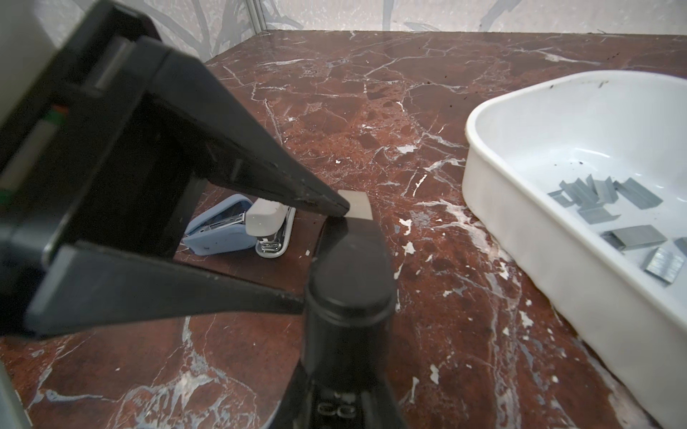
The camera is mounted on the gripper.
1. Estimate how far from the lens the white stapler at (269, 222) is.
7.4 inches
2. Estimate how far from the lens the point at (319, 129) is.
12.7 inches
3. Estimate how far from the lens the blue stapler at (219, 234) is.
7.8 inches
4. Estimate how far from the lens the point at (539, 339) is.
5.7 inches
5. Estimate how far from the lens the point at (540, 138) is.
8.7 inches
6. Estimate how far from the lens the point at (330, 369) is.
2.6 inches
